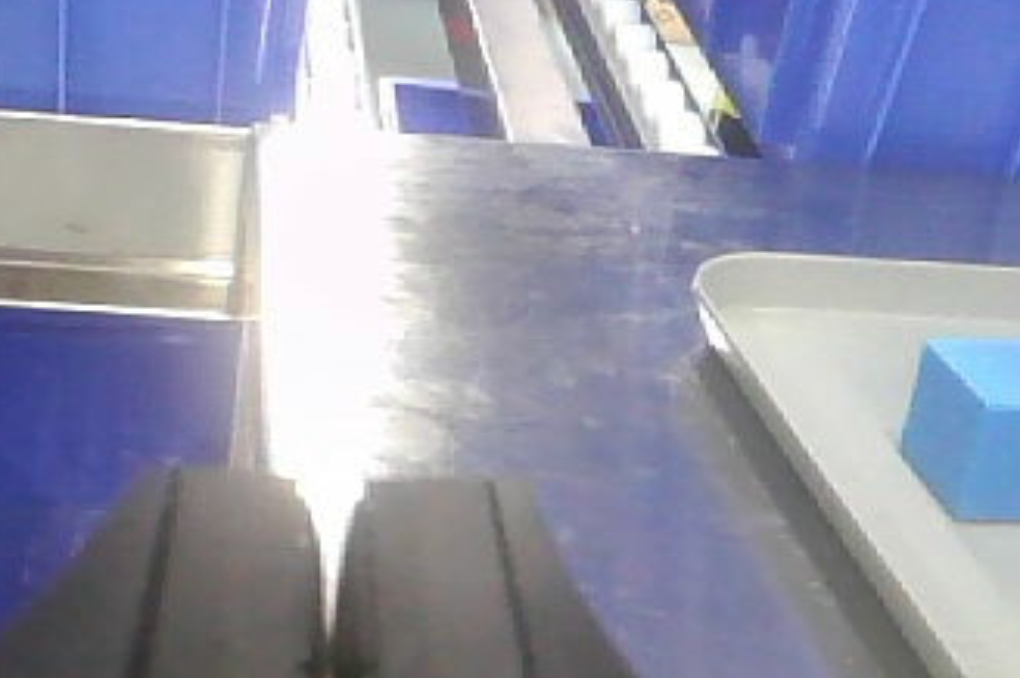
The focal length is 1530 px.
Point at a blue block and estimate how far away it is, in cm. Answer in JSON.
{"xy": [1009, 421], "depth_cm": 37.8}
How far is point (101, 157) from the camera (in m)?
0.640
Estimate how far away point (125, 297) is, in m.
0.686
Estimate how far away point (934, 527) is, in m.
0.387
